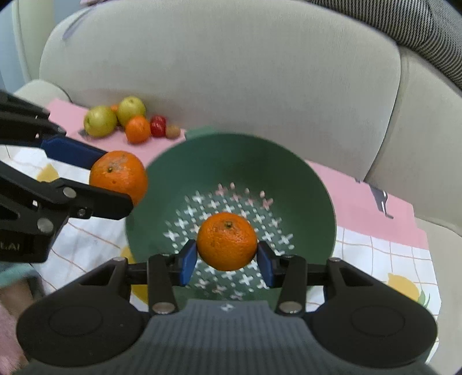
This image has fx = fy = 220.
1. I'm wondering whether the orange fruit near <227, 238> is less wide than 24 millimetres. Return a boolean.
false
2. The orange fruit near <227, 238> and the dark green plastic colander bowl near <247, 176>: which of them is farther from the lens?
the dark green plastic colander bowl
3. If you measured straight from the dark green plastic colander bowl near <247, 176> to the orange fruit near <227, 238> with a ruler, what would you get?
16.2 centimetres
